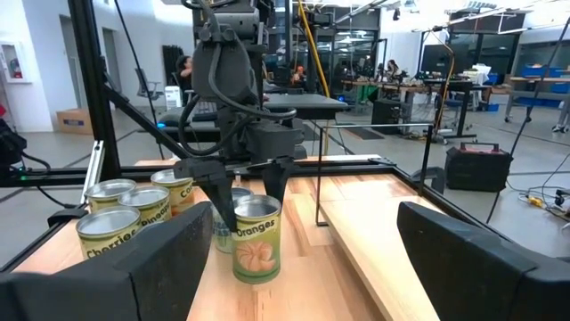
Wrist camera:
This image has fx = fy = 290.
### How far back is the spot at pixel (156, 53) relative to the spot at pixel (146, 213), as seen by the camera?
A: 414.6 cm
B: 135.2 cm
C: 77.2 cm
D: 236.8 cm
A

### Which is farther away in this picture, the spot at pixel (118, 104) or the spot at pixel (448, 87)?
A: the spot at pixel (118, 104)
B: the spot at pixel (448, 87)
B

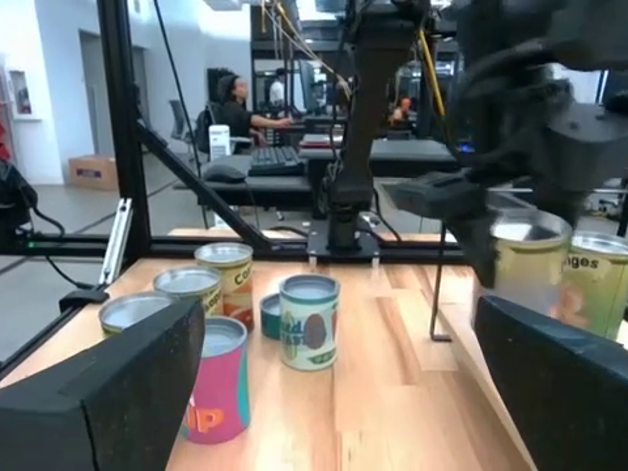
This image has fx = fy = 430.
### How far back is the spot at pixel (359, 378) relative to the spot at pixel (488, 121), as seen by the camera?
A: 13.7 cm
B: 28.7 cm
A

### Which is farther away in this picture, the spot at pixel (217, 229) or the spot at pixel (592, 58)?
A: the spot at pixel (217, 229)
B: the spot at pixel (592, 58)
A

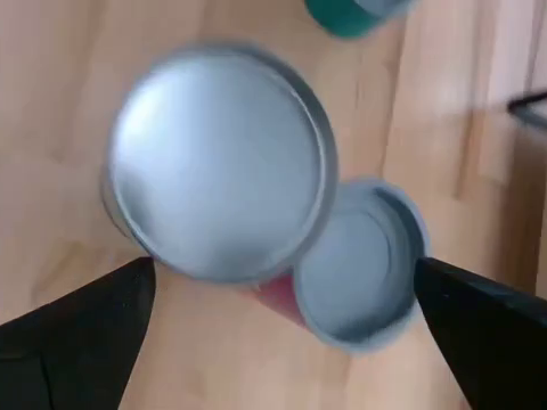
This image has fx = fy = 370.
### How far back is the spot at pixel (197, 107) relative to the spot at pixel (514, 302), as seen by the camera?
2.1 cm.

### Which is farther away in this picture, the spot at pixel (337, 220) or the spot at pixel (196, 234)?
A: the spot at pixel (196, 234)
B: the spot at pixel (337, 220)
B

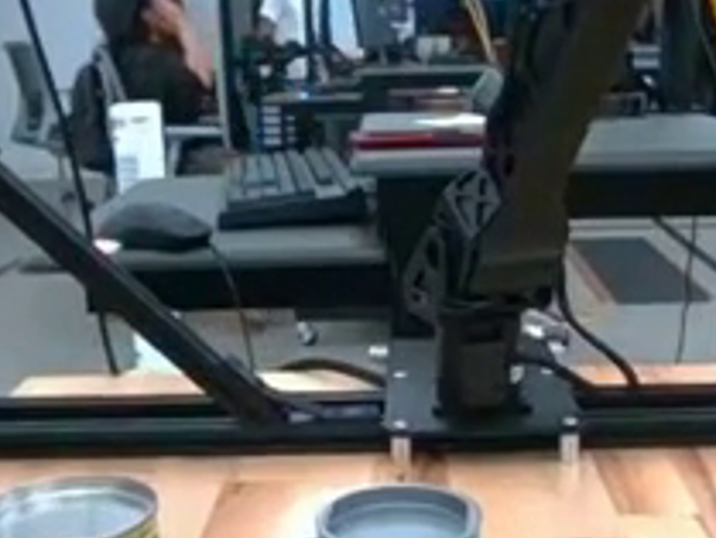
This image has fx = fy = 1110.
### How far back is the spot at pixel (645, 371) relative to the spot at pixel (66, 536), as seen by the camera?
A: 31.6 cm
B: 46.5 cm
B

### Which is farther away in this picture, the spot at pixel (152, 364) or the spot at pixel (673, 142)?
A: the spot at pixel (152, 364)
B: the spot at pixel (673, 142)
B

